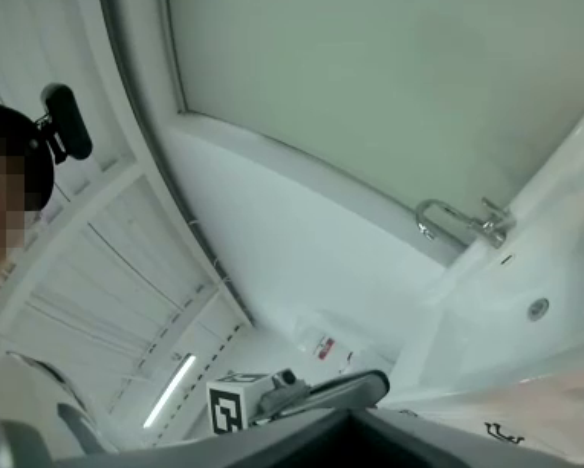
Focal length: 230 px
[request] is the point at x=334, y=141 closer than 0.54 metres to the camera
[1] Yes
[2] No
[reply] 2
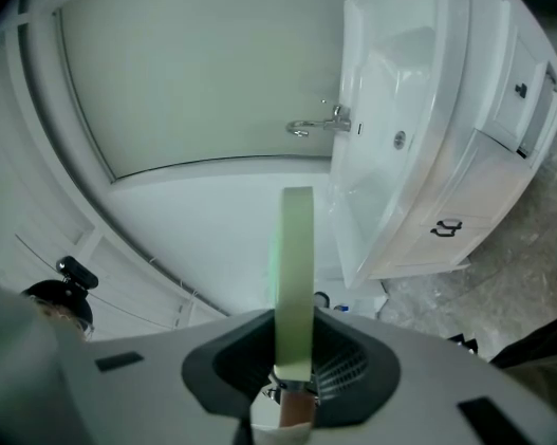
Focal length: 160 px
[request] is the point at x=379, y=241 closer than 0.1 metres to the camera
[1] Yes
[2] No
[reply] 2
